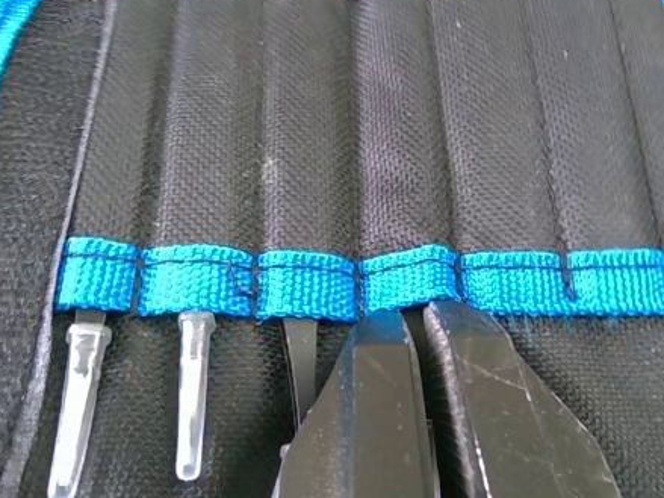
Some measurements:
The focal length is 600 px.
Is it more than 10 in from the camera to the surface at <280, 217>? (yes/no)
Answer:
no
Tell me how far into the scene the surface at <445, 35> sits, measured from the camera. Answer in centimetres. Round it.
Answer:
13 cm
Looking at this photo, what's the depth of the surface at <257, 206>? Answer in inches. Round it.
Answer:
4 in
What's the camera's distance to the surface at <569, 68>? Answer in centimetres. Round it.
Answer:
12 cm
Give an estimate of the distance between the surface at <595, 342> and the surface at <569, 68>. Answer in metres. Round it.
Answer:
0.06 m
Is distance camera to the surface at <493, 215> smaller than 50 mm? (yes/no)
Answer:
no
